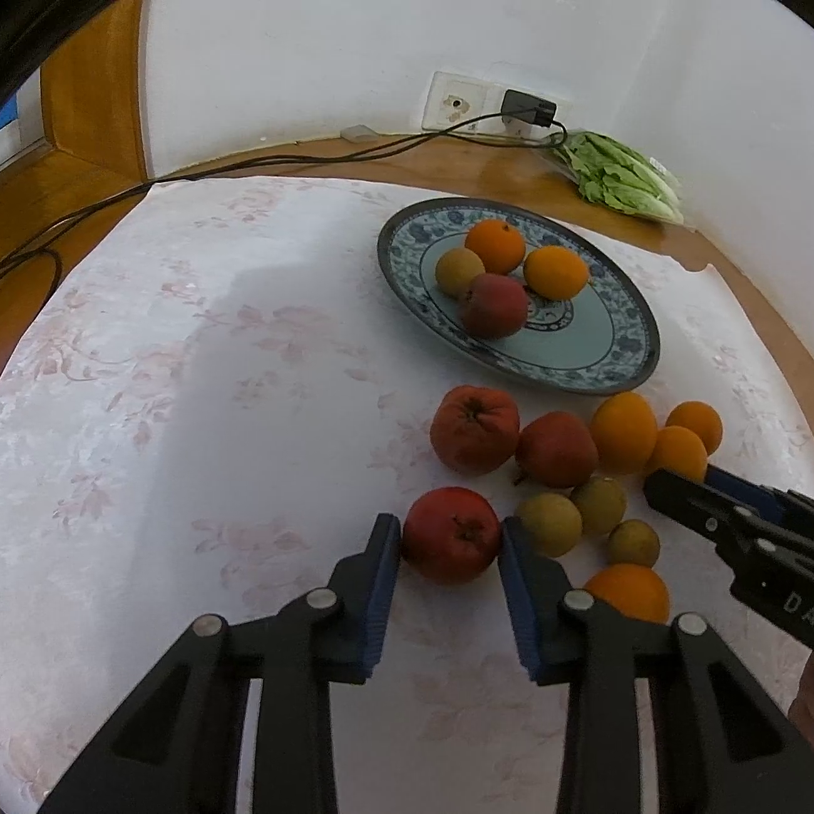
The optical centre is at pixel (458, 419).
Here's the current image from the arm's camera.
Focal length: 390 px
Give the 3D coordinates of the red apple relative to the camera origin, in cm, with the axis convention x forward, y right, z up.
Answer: (10.5, 0.2, -2.9)
